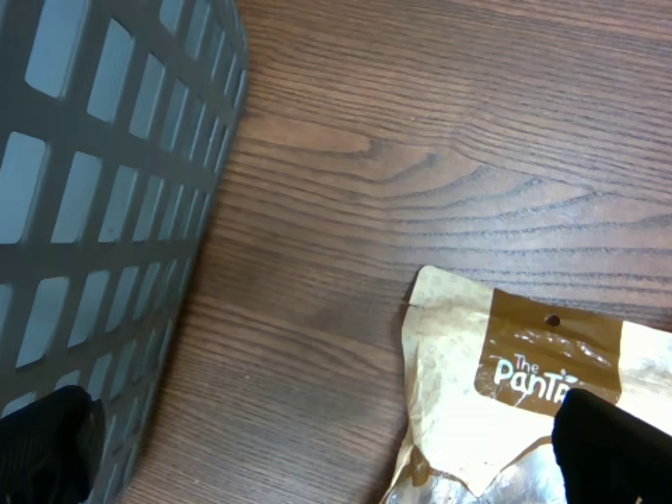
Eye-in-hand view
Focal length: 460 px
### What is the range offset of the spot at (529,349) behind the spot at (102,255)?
Roughly 82 millimeters

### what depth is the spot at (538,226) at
Roughly 270 millimeters

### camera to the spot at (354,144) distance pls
Roughly 281 millimeters

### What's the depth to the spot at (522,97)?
Roughly 271 millimeters

